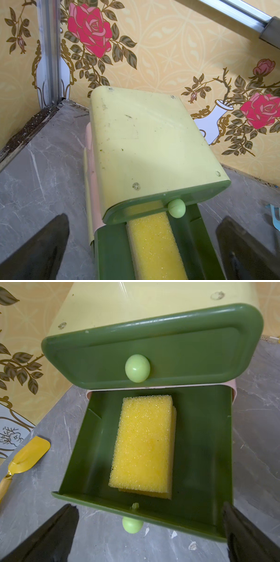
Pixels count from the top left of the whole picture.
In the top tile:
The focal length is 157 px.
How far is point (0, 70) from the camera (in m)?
0.337
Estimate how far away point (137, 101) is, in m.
0.278
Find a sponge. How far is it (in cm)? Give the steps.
Pixel: (155, 247)
Opposite edges: (132, 257), (177, 245)
Apparent size = √((177 − 132)² + (257 − 245)²) = 47 px
Real size ≈ 7.3 cm
Depth = focal length × real size ÷ apparent size = 157 × 7.3 ÷ 47 = 24.4 cm
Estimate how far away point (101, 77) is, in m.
0.503
